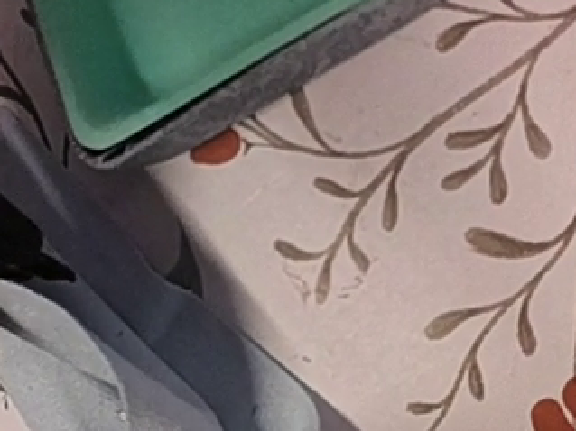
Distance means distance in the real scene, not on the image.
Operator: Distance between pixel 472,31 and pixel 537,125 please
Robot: 0.017 m
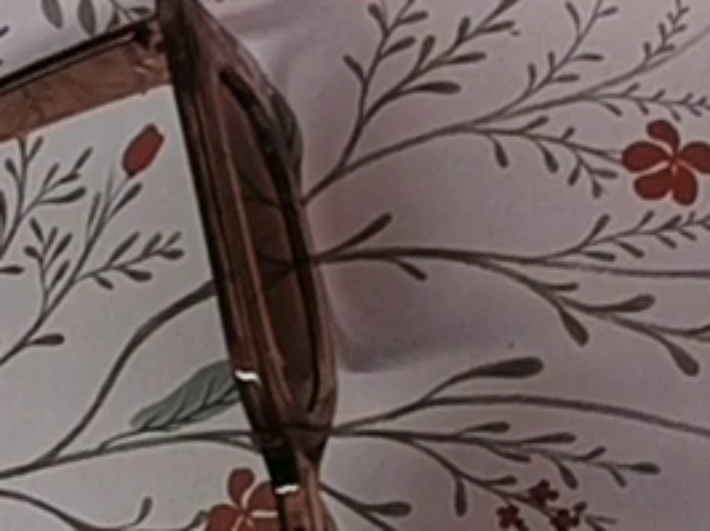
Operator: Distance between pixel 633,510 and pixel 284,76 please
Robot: 0.094 m
